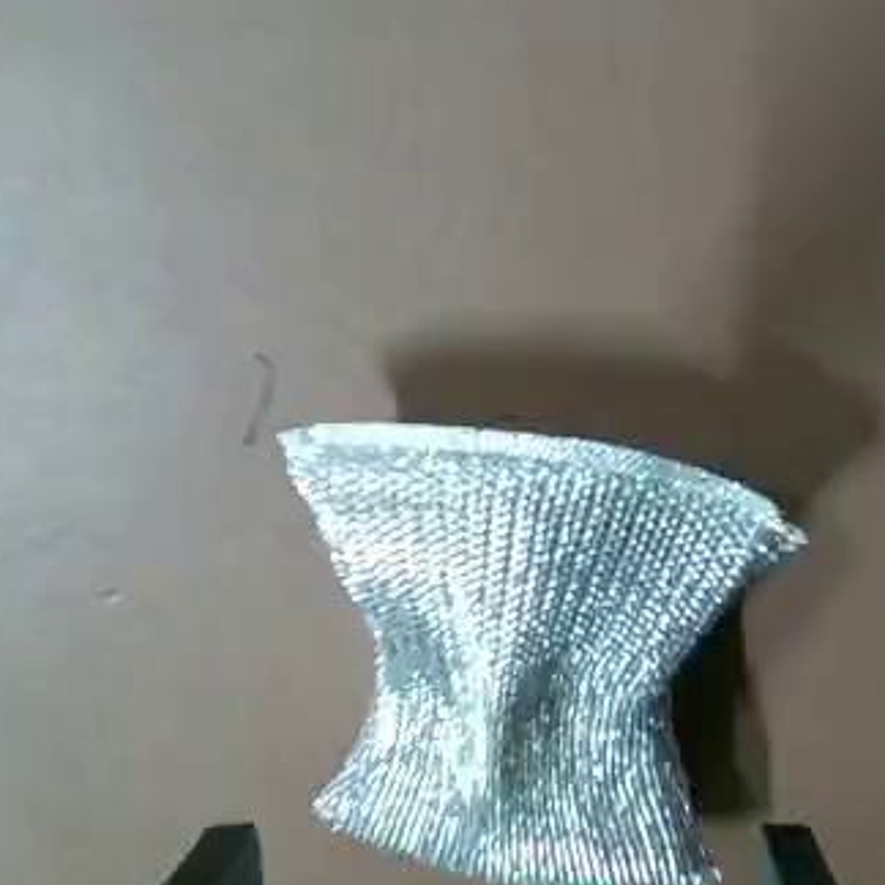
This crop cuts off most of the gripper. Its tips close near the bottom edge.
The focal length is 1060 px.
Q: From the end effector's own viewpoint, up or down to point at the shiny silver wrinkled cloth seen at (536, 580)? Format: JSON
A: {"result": "up"}
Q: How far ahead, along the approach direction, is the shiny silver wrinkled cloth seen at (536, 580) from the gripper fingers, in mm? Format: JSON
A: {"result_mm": 37}
